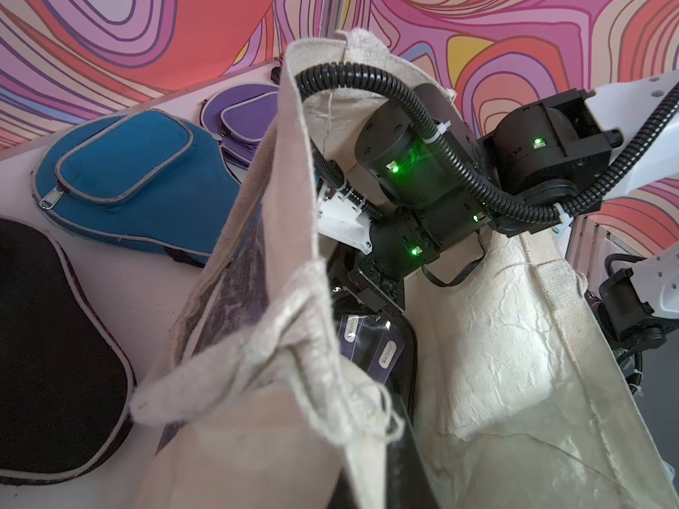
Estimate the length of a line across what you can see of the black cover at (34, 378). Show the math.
Real span ≈ 21.9 cm
Endpoints: (34, 228), (34, 483)
Span in the image = 483 - 228 = 255 px
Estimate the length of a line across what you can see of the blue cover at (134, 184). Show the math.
Real span ≈ 18.1 cm
Endpoints: (120, 245), (152, 110)
Span in the image = √((152 - 120)² + (245 - 110)²) = 139 px
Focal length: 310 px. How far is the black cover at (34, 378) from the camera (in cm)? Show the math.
Depth = focal length × real span / span in the image = 310 × 21.9 / 255 = 26.6 cm
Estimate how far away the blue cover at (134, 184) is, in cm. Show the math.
Depth = focal length × real span / span in the image = 310 × 18.1 / 139 = 40.4 cm
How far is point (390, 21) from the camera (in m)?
0.702
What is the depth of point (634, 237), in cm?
67.8
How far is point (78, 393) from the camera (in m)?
0.257
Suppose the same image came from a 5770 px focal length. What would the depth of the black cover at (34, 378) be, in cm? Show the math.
Depth = focal length × real span / span in the image = 5770 × 21.9 / 255 = 495.5 cm
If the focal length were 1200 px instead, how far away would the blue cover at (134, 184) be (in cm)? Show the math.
Depth = focal length × real span / span in the image = 1200 × 18.1 / 139 = 156.3 cm
